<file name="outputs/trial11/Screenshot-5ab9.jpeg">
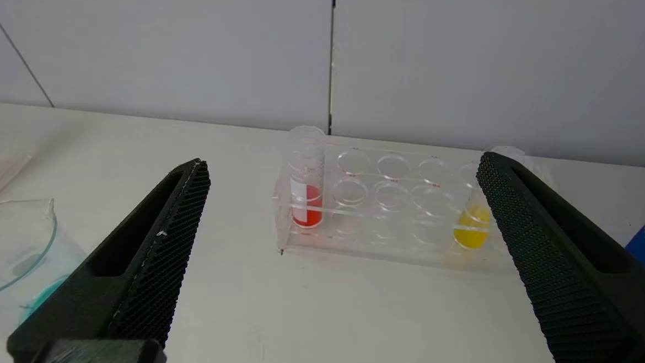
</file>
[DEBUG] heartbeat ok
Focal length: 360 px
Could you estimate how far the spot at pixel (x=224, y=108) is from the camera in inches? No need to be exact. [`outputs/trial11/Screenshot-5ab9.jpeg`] ~18 inches
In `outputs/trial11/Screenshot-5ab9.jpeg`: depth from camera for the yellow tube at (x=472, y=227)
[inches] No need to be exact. ~12 inches
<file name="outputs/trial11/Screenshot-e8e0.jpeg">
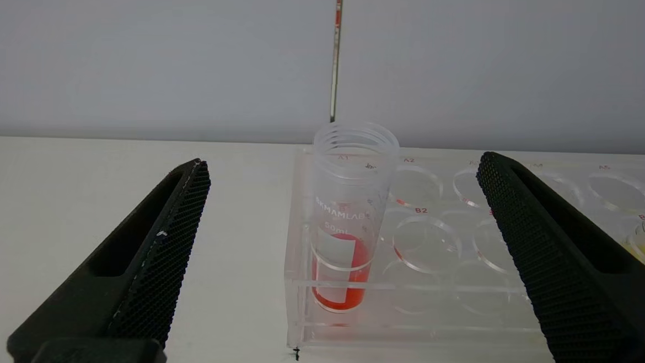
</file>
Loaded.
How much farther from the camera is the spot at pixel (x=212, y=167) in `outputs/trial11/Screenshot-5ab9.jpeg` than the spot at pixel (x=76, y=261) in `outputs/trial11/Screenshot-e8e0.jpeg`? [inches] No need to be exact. 8 inches
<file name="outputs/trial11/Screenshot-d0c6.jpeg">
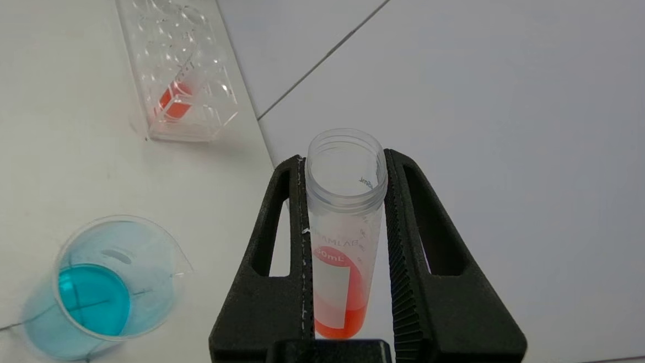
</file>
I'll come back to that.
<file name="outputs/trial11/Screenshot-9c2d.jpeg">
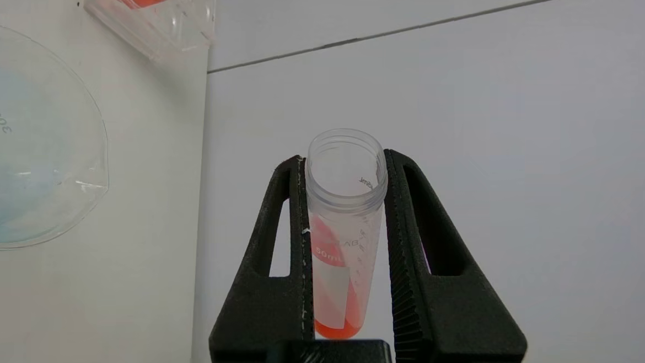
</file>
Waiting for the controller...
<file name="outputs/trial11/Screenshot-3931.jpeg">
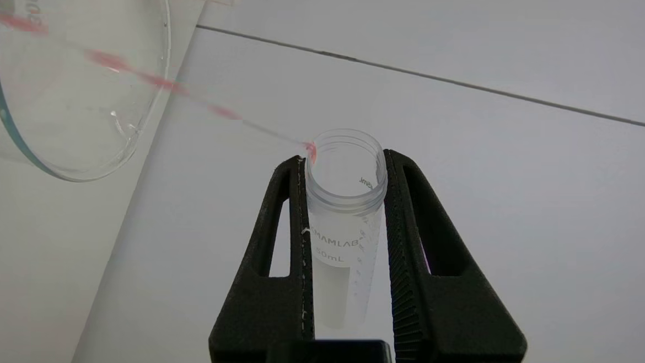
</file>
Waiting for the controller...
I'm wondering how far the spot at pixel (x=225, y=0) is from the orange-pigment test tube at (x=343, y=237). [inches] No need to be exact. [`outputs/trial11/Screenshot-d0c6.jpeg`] ~23 inches
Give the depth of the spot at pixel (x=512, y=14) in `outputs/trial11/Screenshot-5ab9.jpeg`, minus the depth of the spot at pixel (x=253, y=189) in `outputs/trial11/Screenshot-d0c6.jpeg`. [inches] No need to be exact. -5 inches
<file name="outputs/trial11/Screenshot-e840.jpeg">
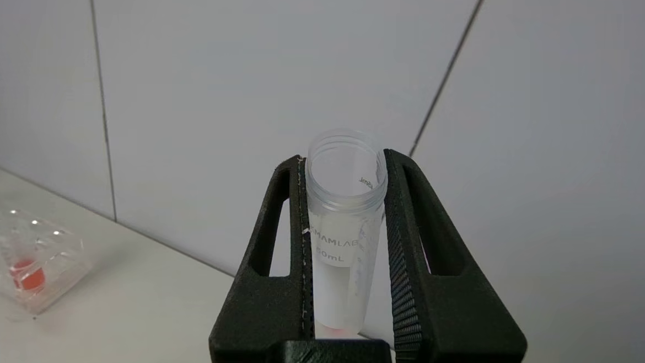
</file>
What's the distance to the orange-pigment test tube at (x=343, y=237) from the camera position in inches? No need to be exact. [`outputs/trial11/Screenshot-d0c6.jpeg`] ~5 inches
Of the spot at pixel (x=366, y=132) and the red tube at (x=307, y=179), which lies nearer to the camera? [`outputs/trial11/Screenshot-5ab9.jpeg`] the red tube at (x=307, y=179)
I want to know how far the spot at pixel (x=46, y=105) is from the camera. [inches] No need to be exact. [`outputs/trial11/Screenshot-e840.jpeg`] ~20 inches
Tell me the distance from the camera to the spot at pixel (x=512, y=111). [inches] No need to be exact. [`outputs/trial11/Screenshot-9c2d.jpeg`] ~14 inches
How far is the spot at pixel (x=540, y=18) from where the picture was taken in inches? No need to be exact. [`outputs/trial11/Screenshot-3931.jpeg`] ~18 inches
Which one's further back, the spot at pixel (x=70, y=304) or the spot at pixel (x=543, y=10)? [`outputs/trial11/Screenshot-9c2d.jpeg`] the spot at pixel (x=543, y=10)
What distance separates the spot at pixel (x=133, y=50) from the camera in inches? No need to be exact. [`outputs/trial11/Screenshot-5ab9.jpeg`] ~17 inches
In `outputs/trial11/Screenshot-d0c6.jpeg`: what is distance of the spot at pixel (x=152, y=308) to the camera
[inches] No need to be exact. ~13 inches
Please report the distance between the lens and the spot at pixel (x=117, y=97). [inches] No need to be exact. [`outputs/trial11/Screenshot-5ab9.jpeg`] ~19 inches
